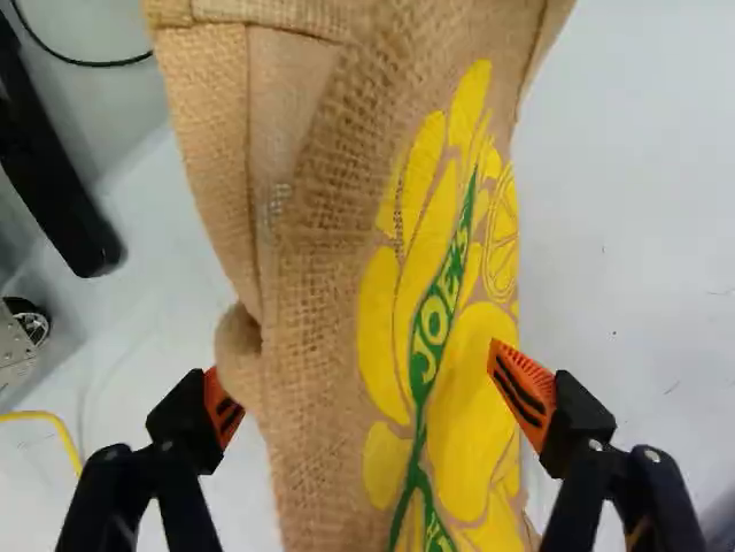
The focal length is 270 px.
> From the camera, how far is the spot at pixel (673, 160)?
around 27.2cm
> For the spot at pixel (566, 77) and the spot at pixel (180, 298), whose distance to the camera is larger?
the spot at pixel (180, 298)
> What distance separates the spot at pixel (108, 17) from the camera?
around 33.6cm
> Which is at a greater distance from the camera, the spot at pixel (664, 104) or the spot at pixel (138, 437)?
the spot at pixel (138, 437)
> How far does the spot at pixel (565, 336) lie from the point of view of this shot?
around 31.8cm
